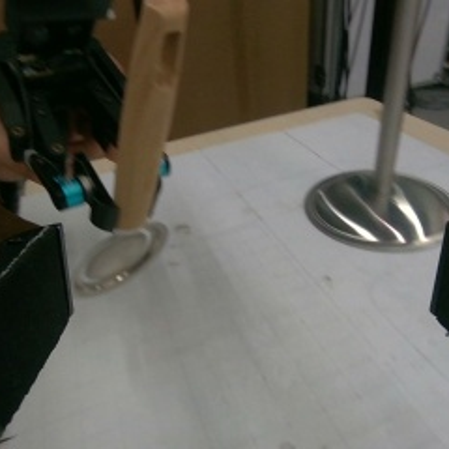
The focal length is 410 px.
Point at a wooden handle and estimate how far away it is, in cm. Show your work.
Location: (156, 58)
Opposite edges: (121, 109), (171, 118)
Size in the image = √((171 − 121)² + (118 − 109)²) = 51 px
Physical size ≈ 2.2 cm
Distance from the camera = focal length × physical size / size in the image = 410 × 2.2 / 51 = 17.7 cm
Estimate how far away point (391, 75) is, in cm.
33.2
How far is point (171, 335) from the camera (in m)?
0.31
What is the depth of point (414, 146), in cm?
51.3
